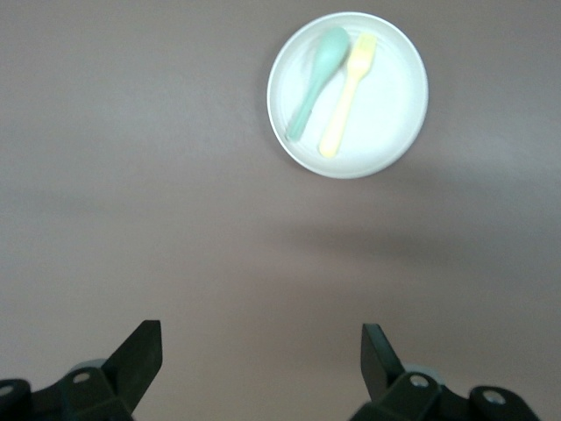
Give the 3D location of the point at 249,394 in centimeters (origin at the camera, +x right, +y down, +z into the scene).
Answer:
(-5.4, 28.8, 54.1)

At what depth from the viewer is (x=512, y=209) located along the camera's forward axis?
18.14 inches

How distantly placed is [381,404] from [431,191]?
1.387ft

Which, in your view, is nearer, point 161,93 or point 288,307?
point 161,93

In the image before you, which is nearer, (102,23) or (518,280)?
(102,23)

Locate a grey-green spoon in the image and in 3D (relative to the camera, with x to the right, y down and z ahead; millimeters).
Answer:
(318, 80), at (45, -170, 429)

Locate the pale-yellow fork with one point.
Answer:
(347, 96)

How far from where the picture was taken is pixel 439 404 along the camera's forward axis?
0.319ft

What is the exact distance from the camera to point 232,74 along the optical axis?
45.1 centimetres

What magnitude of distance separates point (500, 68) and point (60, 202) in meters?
0.635

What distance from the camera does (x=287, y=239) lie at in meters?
0.489

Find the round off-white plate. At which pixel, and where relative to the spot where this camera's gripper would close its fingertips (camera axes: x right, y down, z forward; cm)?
[390, 96], offset (15.0, -21.5, 27.7)

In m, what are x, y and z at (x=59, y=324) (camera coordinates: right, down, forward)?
(-0.358, 0.176, 0.538)

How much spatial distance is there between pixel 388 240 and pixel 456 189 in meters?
0.114

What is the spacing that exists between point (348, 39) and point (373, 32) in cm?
3.3

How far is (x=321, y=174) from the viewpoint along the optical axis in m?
0.469

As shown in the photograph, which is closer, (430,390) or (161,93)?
(430,390)

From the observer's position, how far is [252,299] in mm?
510

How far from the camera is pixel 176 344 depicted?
1.746 ft

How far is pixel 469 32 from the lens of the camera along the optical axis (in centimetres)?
42.3
